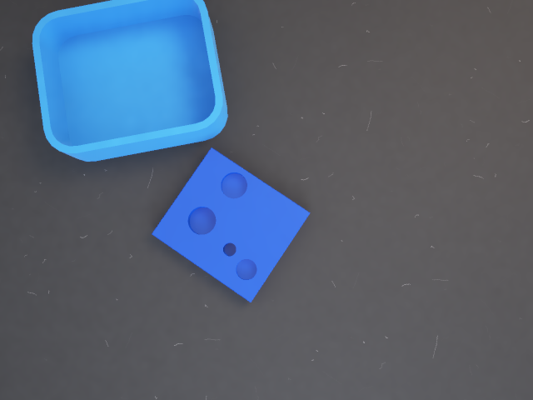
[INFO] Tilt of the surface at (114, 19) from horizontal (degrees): 90
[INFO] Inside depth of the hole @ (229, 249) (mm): 11
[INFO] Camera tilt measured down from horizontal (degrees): 84
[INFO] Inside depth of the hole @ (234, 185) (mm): 7
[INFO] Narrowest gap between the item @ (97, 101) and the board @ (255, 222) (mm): 12
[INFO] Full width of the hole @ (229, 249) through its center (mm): 13
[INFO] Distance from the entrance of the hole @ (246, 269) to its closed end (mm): 5
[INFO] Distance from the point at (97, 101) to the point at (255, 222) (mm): 215
